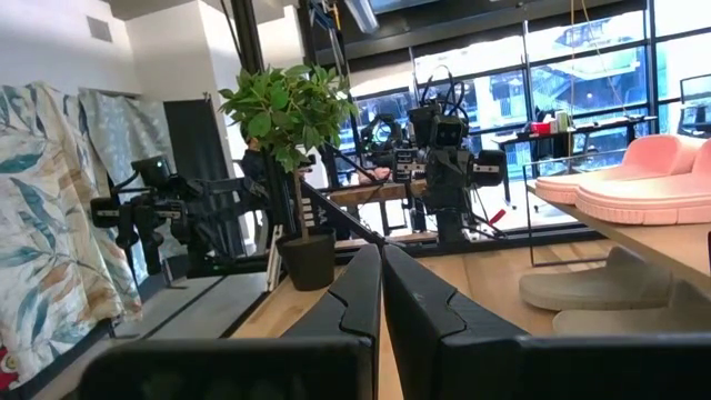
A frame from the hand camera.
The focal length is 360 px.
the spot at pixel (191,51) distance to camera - 3.37 m
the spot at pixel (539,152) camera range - 3.59 m
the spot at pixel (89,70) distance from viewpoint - 2.86 m
